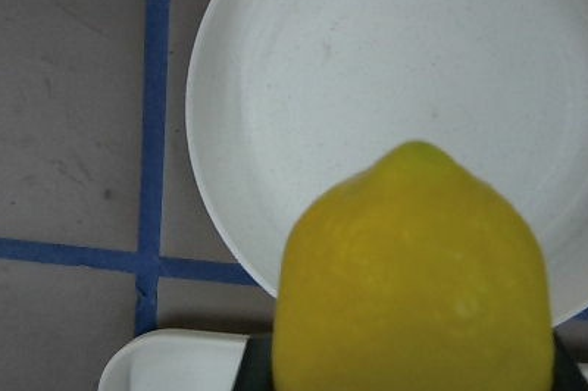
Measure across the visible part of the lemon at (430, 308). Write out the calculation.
Actual size ≈ 5.3 cm
Edge pixels: (277, 308), (549, 308)
Size in the image = 549 - 277 = 272 px
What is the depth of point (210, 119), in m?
0.271
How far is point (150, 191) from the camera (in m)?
0.299
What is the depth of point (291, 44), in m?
0.278
